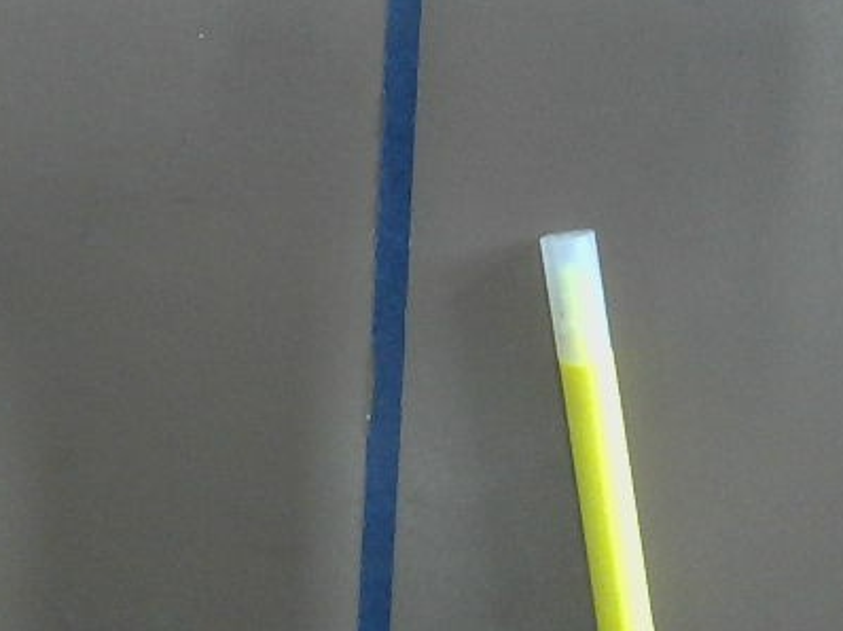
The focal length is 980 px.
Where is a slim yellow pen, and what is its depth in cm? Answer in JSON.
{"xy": [611, 532], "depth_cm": 27.9}
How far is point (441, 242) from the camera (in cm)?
28.6
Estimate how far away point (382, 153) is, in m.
0.28
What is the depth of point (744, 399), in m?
0.28
